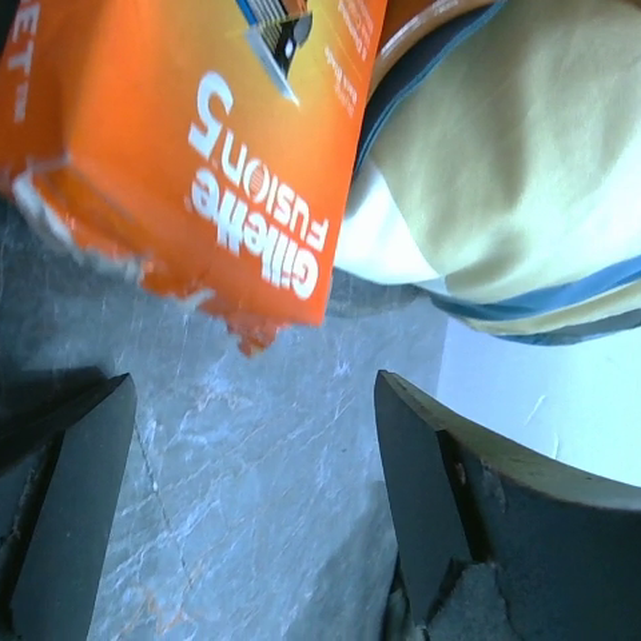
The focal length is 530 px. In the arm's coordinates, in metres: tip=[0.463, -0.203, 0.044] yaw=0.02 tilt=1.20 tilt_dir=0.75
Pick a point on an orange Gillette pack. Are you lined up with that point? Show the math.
Orange Gillette pack: at (171, 139)
Spot straight below the gripper: (154, 371)
Offset right in the picture: about -0.048 m, after correcting for the viewing angle (in raw pixels, the point is right of the landing spot)
Offset up in the picture: about 0.061 m
Picture right, in the arm's axes = (cos(yaw), sin(yaw)) = (cos(0.02), sin(0.02)) = (1.000, 0.020)
Picture up, in the arm's axes = (-sin(yaw), cos(yaw)) = (-0.020, 1.000)
Move = offset right * picture right + offset up * picture up = -0.048 * (1.000, 0.020) + 0.061 * (-0.020, 1.000) = (-0.049, 0.060) m
Goal = tip + move = (0.463, -0.203) + (-0.049, 0.060) = (0.414, -0.143) m
Distance to move = sqrt((-0.049)^2 + 0.060^2) = 0.077 m
Lined up (within 0.02 m)? 0.077 >= 0.02, so no
